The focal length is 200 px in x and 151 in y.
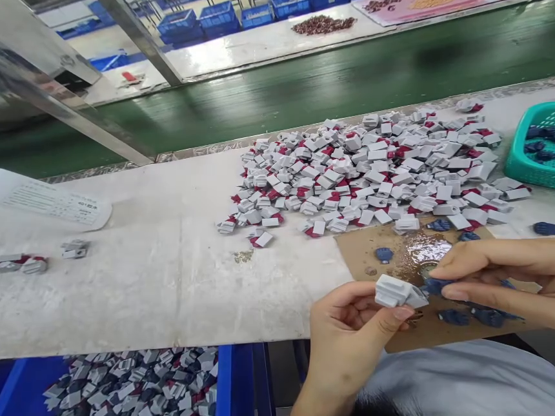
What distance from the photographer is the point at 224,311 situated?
26.3 cm

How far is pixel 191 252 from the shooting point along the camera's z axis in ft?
1.051

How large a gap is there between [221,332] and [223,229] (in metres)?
0.163

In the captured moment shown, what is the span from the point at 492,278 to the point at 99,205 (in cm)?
54.9

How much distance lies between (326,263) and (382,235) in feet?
0.285

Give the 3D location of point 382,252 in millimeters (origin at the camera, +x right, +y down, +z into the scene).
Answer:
(127, 70, 237)

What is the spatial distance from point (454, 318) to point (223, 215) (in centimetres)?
32.8

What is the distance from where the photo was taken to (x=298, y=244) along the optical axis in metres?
0.284

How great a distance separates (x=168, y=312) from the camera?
0.281m

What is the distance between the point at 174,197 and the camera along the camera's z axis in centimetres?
39.0

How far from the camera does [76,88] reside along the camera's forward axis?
83.6 centimetres

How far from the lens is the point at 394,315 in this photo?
5.67 inches

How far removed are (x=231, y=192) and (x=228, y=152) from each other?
0.420ft

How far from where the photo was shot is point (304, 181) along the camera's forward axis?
29.8 cm

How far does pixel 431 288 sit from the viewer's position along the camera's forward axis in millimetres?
140

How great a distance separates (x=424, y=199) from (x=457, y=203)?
45 millimetres

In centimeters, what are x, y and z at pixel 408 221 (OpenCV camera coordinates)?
(15.1, 2.1, 22.5)

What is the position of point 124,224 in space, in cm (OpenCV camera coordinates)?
(-26.9, 3.8, 38.5)
